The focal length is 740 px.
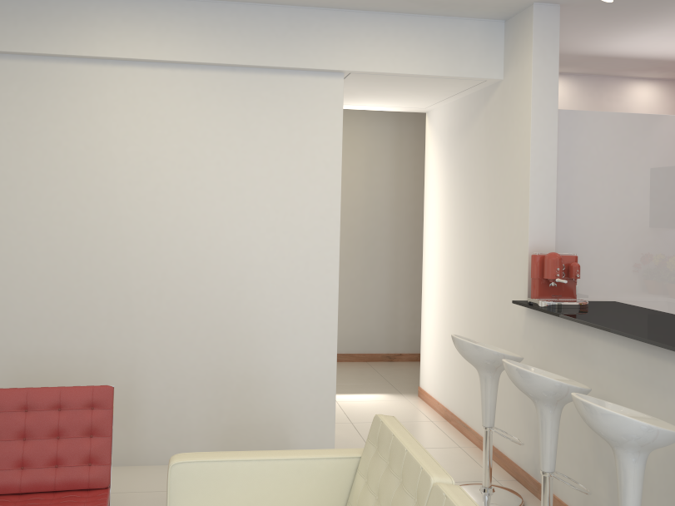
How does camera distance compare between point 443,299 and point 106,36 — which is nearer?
point 106,36

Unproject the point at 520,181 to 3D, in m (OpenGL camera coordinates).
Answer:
(1.25, 0.49, -5.05)

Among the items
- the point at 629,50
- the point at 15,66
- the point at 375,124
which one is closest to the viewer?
the point at 15,66

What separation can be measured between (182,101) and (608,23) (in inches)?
124

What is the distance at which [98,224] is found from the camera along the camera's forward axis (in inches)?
195

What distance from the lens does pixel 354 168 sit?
875cm

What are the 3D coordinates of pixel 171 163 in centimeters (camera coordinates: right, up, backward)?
(-115, 62, -501)

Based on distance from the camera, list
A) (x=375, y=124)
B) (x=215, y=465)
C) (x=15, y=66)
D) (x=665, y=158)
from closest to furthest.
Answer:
1. (x=215, y=465)
2. (x=15, y=66)
3. (x=665, y=158)
4. (x=375, y=124)

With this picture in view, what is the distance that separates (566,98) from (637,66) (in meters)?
0.71

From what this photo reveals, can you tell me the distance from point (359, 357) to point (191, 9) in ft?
16.7

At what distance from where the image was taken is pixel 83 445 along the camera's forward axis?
3804 mm

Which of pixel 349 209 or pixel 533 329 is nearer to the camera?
pixel 533 329

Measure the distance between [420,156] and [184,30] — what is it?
178 inches

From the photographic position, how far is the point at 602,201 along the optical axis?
205 inches

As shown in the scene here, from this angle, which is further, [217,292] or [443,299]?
[443,299]

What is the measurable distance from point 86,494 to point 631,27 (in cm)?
479

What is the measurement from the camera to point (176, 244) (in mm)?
5056

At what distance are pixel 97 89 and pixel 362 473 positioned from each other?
3208 mm

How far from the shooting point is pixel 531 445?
4897 mm

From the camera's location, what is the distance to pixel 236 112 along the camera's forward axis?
5.08m

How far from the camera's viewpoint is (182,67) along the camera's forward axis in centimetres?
499

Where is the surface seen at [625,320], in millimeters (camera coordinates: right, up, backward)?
(1563, -364, -4092)

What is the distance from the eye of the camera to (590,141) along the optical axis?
516cm
